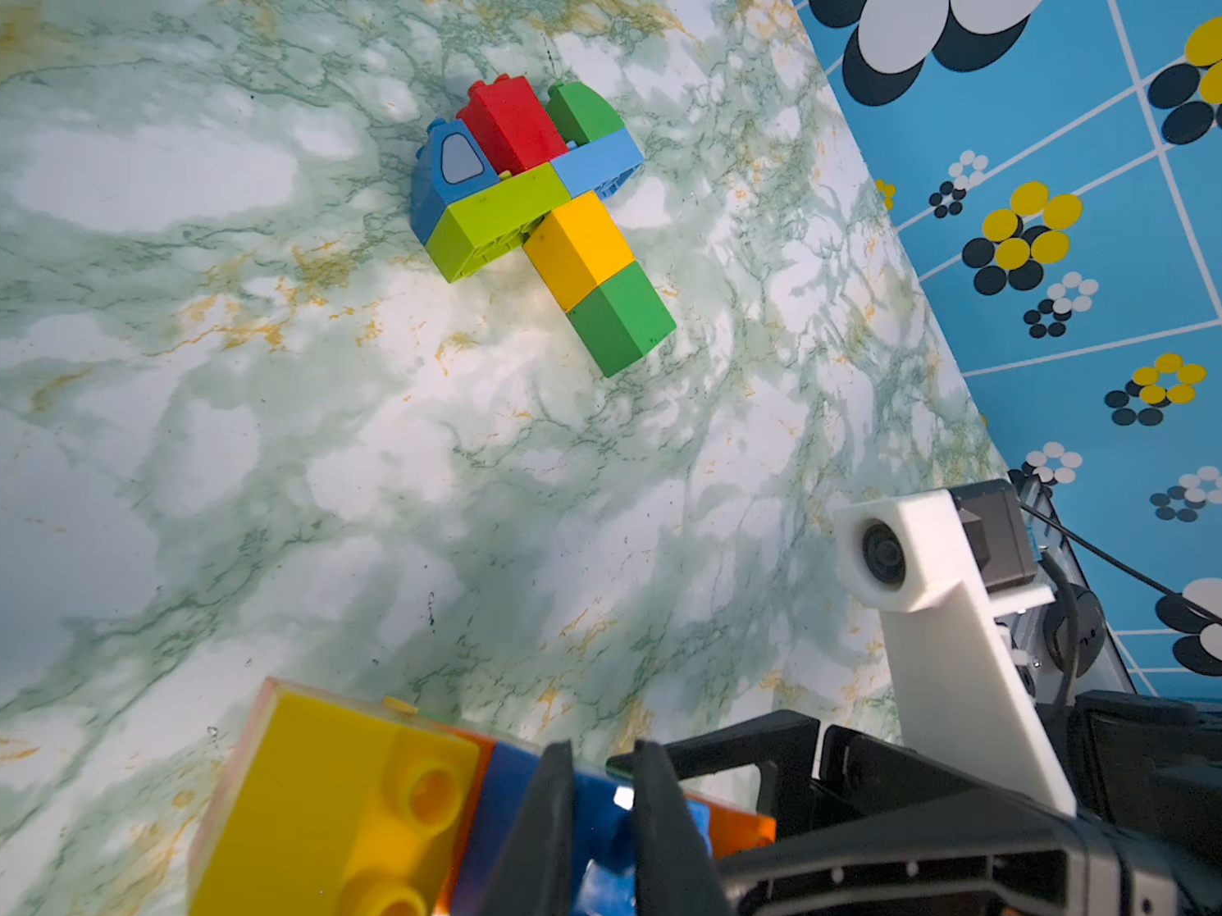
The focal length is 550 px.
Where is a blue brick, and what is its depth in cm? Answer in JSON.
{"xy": [600, 166], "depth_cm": 27.8}
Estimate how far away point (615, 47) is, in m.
0.355
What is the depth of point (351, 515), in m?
0.210
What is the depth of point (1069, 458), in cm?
57.0
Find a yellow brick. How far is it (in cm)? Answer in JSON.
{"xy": [578, 248], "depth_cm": 25.9}
